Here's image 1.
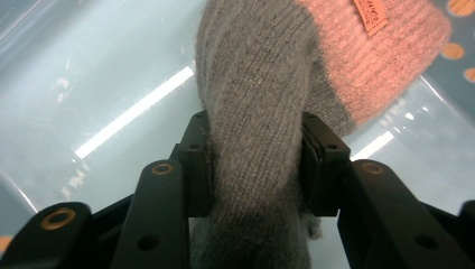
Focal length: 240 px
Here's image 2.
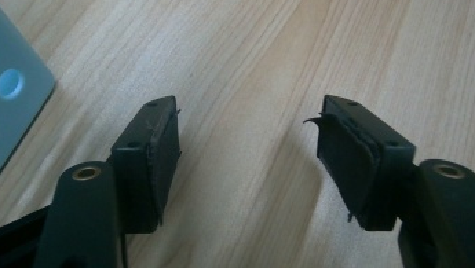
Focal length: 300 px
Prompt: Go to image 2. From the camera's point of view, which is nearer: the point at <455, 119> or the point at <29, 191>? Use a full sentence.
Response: Between the point at <455, 119> and the point at <29, 191>, the lens is nearest to the point at <29, 191>.

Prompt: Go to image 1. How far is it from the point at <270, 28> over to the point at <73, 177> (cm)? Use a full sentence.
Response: A string stretched from the point at <270, 28> to the point at <73, 177> would measure 12.3 cm.

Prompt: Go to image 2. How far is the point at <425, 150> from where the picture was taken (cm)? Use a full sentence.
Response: The camera depth at the point at <425, 150> is 11.9 cm.

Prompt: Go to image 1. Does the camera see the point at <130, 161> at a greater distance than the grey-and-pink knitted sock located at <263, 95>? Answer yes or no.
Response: Yes.

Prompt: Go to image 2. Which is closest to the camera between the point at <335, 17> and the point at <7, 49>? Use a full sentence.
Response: Comparing the point at <335, 17> and the point at <7, 49>, the smaller distance from the camera belongs to the point at <7, 49>.

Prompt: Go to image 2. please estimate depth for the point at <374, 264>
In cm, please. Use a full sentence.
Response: The point at <374, 264> has a depth from the camera of 10.3 cm.

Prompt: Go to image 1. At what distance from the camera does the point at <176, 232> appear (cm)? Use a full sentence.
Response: The z-distance from the camera to the point at <176, 232> is 5.3 cm.

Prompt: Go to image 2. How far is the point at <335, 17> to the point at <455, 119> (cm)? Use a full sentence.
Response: The vector from the point at <335, 17> to the point at <455, 119> has a length of 6.7 cm.

